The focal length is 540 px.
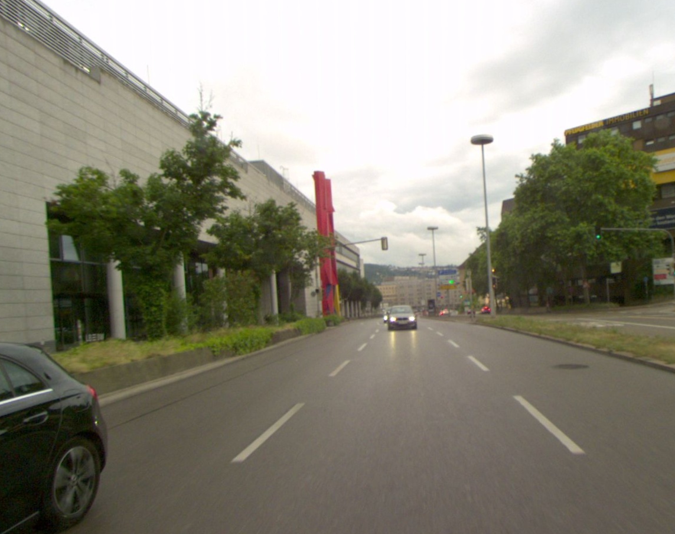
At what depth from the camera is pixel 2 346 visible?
20572 millimetres

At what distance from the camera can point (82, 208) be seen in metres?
18.9

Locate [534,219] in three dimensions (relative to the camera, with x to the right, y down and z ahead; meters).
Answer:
(20.65, -4.93, 53.28)

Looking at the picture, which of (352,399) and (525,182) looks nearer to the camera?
(352,399)

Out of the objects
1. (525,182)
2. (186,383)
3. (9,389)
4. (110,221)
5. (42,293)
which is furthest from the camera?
(525,182)

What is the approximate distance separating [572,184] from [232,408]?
168ft

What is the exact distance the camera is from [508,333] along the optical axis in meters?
21.7

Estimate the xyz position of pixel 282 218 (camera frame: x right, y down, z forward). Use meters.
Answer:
(-2.66, -2.60, 30.65)

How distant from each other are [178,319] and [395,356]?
30.5 ft

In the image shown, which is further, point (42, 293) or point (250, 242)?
point (250, 242)

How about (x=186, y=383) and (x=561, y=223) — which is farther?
(x=561, y=223)

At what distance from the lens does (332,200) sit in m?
60.6

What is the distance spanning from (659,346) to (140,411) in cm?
1143

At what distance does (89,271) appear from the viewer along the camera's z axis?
2925cm

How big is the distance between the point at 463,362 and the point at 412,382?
329cm

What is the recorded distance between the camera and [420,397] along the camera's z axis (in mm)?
8809

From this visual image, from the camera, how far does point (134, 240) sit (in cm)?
2029

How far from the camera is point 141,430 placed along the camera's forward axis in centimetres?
773

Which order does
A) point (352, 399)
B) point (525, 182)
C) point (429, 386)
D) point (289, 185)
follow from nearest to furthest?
1. point (352, 399)
2. point (429, 386)
3. point (525, 182)
4. point (289, 185)

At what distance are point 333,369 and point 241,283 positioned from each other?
12.9 meters

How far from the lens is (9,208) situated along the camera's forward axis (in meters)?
21.6

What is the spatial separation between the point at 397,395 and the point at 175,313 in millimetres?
14107

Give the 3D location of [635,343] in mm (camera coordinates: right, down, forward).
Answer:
(7989, 2023, 13161)
